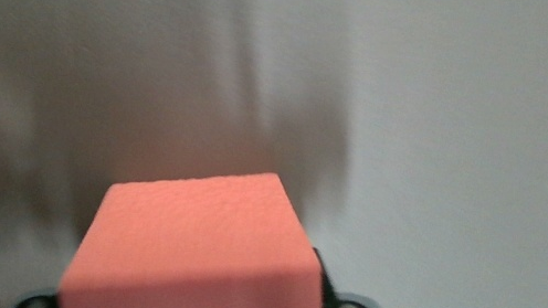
The orange block @ (x=190, y=279) sits 7.3 cm from the gripper's fingertips.
